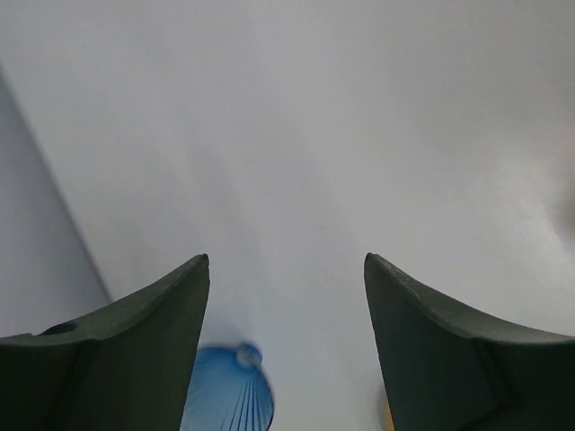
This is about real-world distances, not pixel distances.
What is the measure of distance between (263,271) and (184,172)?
13.1cm

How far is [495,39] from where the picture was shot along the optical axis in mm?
299

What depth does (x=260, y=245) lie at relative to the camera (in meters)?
0.35

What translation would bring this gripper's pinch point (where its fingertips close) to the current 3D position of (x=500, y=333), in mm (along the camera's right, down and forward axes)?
(41, 4, -84)

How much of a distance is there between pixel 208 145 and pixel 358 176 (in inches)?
5.99

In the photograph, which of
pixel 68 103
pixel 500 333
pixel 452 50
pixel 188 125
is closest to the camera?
pixel 500 333

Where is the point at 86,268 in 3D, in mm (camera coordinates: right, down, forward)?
(-234, 58, 400)

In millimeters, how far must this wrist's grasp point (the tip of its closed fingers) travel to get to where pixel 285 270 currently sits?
205

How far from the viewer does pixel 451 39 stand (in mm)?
306

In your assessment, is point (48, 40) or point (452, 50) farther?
point (48, 40)

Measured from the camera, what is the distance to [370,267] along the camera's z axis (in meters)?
0.14

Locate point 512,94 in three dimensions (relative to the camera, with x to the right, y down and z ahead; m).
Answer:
(0.192, -0.107, 0.300)

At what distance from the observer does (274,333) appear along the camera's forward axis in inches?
14.12

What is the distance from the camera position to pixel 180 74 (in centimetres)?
35.5

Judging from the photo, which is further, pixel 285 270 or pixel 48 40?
pixel 48 40

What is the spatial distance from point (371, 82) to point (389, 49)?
32 mm

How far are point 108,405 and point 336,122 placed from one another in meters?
0.30

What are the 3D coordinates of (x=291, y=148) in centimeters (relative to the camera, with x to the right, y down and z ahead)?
(0.1, -6.7, 34.0)

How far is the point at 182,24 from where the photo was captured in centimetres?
35.1

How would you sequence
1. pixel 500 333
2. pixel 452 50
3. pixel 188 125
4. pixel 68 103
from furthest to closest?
pixel 68 103 → pixel 188 125 → pixel 452 50 → pixel 500 333

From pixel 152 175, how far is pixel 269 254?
0.15 meters

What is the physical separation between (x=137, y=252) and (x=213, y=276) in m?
0.09

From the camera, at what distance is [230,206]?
356mm

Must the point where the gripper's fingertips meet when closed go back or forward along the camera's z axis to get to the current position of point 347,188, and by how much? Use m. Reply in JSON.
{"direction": "forward", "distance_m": 0.184}

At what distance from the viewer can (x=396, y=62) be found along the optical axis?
1.037 ft

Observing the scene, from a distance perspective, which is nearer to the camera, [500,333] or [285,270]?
[500,333]

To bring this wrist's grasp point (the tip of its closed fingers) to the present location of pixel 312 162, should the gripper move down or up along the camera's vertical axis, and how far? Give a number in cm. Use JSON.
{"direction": "up", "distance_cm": 7.1}
